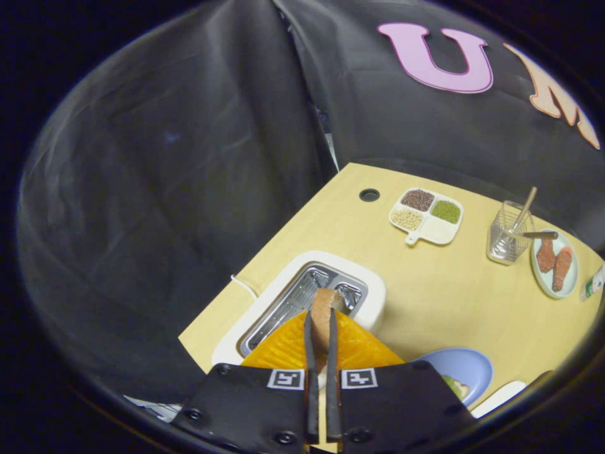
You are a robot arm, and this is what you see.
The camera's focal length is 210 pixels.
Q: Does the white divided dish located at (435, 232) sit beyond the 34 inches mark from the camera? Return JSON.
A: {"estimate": false}
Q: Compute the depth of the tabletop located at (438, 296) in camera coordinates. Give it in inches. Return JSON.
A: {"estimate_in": 11.4}
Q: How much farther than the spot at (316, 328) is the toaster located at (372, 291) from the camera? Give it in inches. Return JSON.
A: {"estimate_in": 2.5}
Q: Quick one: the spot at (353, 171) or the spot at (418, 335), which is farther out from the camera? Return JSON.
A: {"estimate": "spot at (353, 171)"}
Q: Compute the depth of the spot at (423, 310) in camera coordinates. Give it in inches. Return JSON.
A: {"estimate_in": 11.2}
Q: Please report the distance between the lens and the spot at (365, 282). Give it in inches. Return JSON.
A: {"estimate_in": 7.6}
